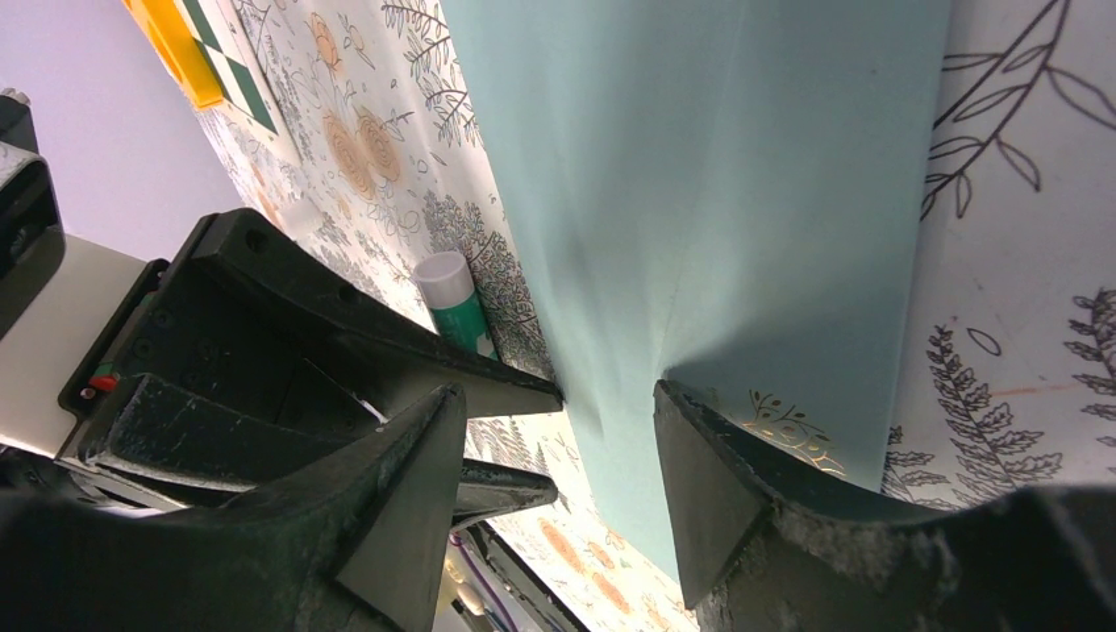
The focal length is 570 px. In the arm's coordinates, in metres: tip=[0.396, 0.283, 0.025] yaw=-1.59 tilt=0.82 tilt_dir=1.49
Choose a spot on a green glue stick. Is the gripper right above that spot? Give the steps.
Green glue stick: at (444, 277)
Where the gripper would land: (619, 347)
Gap right in the image ≈ -0.072 m
Gap up in the image ≈ -0.014 m, after correcting for the viewing angle (in raw pixels, the point is above the landing spot)
Image right, in the arm's axes = (cos(yaw), sin(yaw)) = (cos(-1.59), sin(-1.59)) = (-0.019, -1.000)
Image up, in the arm's axes = (-sin(yaw), cos(yaw)) = (1.000, -0.019)
Move = gap right * image right + gap up * image up = -0.072 * (-0.019, -1.000) + (-0.014) * (1.000, -0.019) = (-0.013, 0.072) m
New position = tip + move = (0.396, 0.283) + (-0.013, 0.072) = (0.383, 0.355) m
Length of the move = sqrt((-0.013)^2 + 0.072^2) = 0.073 m
Lined up (within 0.02 m)? 0.073 >= 0.02, so no
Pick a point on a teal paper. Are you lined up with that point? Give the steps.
Teal paper: at (707, 128)
Where the gripper would land: (619, 347)
Gap right in the image ≈ 0.017 m
Gap up in the image ≈ 0.073 m
Image right, in the arm's axes = (cos(yaw), sin(yaw)) = (cos(-1.59), sin(-1.59)) = (-0.019, -1.000)
Image up, in the arm's axes = (-sin(yaw), cos(yaw)) = (1.000, -0.019)
Move = gap right * image right + gap up * image up = 0.017 * (-0.019, -1.000) + 0.073 * (1.000, -0.019) = (0.073, -0.018) m
New position = tip + move = (0.396, 0.283) + (0.073, -0.018) = (0.469, 0.265) m
Length of the move = sqrt(0.073^2 + (-0.018)^2) = 0.075 m
Lined up (within 0.02 m)? 0.075 >= 0.02, so no
